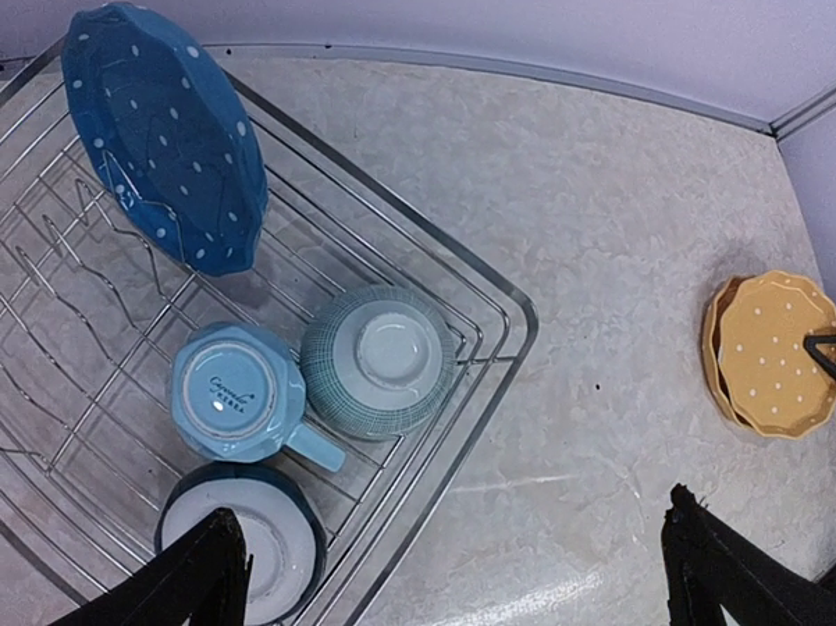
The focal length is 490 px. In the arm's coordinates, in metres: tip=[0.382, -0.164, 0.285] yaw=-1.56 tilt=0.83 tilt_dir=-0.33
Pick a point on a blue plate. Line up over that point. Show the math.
Blue plate: at (162, 124)
Where the gripper would land: (326, 471)
Offset right in the image ~ -0.125 m
Offset up in the image ~ 0.194 m
Image right, in the arm's axes = (cos(yaw), sin(yaw)) = (cos(-1.56), sin(-1.56)) = (0.011, -1.000)
Image up, in the arm's axes = (-sin(yaw), cos(yaw)) = (1.000, 0.011)
Move = offset right * image right + offset up * image up = -0.125 * (0.011, -1.000) + 0.194 * (1.000, 0.011) = (0.193, 0.127) m
Goal = tip + move = (0.382, -0.164) + (0.193, 0.127) = (0.575, -0.037) m
Length of the move = sqrt(0.193**2 + 0.127**2) = 0.231 m
Lined up already (within 0.02 m)? 0.231 >= 0.02, so no
